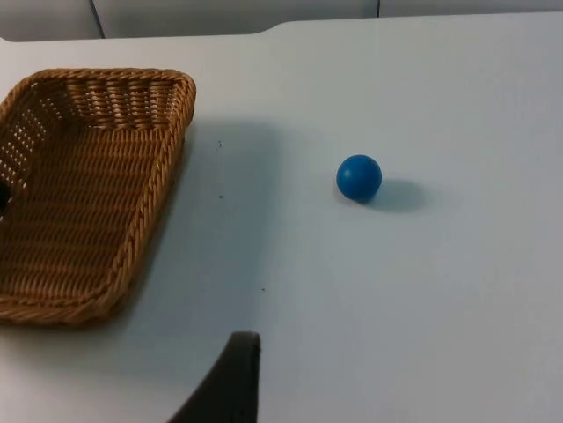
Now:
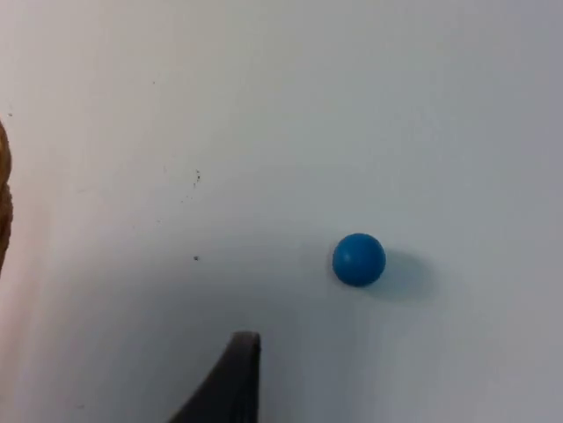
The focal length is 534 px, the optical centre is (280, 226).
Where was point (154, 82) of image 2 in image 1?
hidden
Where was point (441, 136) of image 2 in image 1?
[418, 104]
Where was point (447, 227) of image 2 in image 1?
[433, 159]
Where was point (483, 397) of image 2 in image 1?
[484, 270]
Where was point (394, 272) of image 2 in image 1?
[392, 192]
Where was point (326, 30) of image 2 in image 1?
[317, 50]
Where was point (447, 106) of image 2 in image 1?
[421, 86]
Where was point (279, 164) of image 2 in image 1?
[286, 131]
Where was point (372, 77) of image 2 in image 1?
[357, 74]
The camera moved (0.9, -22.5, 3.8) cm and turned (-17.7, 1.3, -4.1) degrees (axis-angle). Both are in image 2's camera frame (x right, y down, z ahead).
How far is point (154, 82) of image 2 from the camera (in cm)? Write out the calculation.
In image 1: hidden, so can't triangulate
Estimated depth ≈ 54.0 cm
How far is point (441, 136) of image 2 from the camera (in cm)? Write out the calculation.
In image 1: (418, 104)
Lens distortion: small
With the camera's turn undone = (418, 104) rotated by (17.7, -1.3, 4.1) degrees = (438, -76)
Disparity in y = -76 − 136 = -212 px
Pixels from centre = -76 − 226 = -302 px
Depth = (focal length × move down − pixels from centre × move ahead) ÷ disparity = (534 × (-22.5) − (-302) × 3.8) ÷ (-212) = (-12015 − (-1147.6)) ÷ (-212) = -10867.4 ÷ (-212) = 51.3 cm
